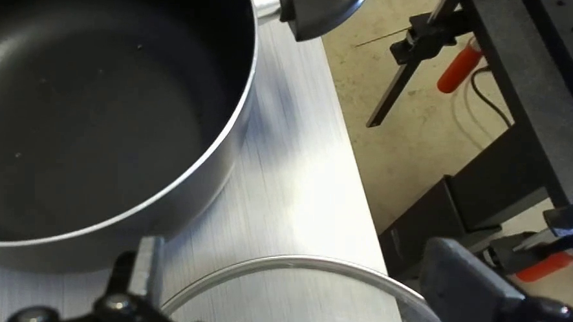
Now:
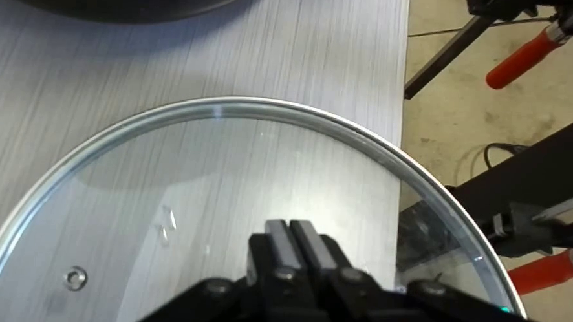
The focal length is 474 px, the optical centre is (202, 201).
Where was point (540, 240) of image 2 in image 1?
[527, 262]
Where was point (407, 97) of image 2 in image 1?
[376, 124]
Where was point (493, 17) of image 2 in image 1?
[418, 60]
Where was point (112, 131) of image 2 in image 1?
out of view
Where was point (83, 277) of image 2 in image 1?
out of view
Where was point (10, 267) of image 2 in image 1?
out of view
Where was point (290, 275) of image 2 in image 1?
on the gripper
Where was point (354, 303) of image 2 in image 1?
on the gripper
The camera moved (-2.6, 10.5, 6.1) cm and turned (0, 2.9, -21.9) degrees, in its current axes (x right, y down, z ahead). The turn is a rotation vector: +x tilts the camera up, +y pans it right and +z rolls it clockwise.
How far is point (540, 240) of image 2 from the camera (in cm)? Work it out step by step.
Same point in image 1: (527, 262)
Lens distortion: small
With the camera's turn undone = (527, 262) rotated by (0, -2.9, 21.9) degrees = (449, 369)
Shift in y = 369 - 240 = 129 px
Pixels from centre = 369 - 201 = 168 px
Depth = (focal length · move down - pixels from centre · move ahead) / shift = (474 · 10.5 - 168 · 6.1) / 129 = (4977 - 1024.8) / 129 = 3952.2 / 129 = 30.6 cm
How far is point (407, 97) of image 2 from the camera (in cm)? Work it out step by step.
Same point in image 1: (376, 124)
Lens distortion: small
With the camera's turn undone = (376, 124) rotated by (0, -2.9, 21.9) degrees = (366, 190)
Shift in y = 190 - 97 = 93 px
Pixels from centre = 190 - 201 = -11 px
Depth = (focal length · move down - pixels from centre · move ahead) / shift = (474 · 10.5 - (-11) · 6.1) / 93 = (4977 - (-67.1)) / 93 = 5044.1 / 93 = 54.2 cm
